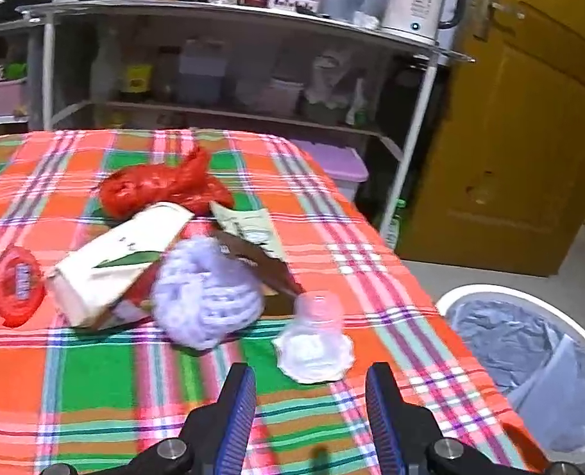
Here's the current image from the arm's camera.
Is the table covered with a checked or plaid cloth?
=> Yes, it is.
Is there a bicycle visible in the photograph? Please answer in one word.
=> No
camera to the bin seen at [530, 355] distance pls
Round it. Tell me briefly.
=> Roughly 17 inches from the viewpoint.
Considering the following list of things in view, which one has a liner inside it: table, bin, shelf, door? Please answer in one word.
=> Bin
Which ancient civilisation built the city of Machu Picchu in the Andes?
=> The Inca civilisation
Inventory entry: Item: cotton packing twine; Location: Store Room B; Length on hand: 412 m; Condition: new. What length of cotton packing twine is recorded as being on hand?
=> 412 m
